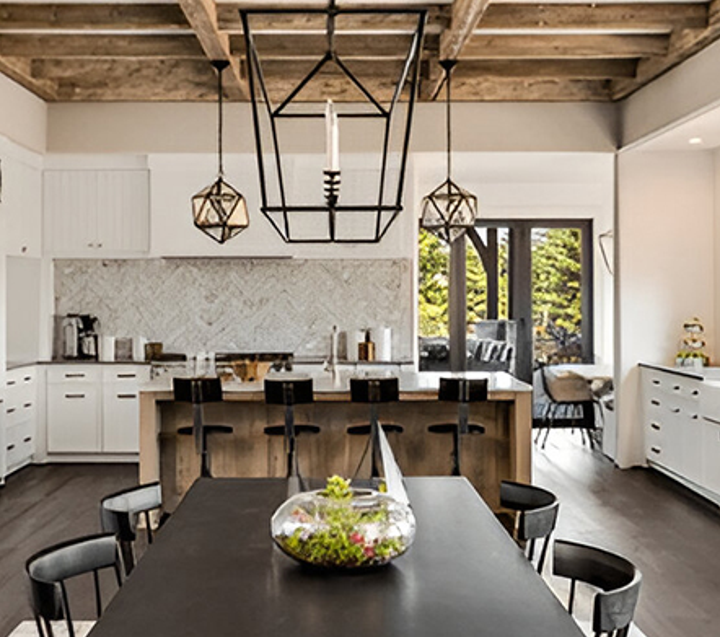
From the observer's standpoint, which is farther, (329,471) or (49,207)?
(49,207)

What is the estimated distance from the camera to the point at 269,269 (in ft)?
26.8

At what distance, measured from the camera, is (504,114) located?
7600mm

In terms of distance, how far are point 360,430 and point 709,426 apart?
2.44m

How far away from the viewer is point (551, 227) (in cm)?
1041

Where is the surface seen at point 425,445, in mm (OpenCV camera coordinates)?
(409, 792, 5718)

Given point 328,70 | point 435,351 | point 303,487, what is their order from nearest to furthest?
point 303,487 → point 328,70 → point 435,351

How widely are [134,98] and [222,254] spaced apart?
1459 mm

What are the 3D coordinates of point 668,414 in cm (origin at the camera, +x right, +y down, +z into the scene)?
(233, 73, 698)

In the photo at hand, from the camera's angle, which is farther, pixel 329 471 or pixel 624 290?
pixel 624 290

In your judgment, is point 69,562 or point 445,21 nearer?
point 69,562

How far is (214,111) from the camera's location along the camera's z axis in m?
7.53

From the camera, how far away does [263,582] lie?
213cm

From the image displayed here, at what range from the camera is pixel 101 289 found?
26.6ft

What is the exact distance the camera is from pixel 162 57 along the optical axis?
21.2 feet

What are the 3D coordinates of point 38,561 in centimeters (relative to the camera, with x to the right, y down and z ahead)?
(-80, 60, 227)

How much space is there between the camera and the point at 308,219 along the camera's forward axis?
25.6ft

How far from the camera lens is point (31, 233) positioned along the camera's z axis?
7.60 meters

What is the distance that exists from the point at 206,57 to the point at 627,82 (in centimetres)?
322

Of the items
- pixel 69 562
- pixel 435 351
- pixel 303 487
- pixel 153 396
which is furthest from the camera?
pixel 435 351

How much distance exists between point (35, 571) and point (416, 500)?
1.29 meters

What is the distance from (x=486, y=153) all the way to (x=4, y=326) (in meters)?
4.06

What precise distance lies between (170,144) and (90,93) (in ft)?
2.46
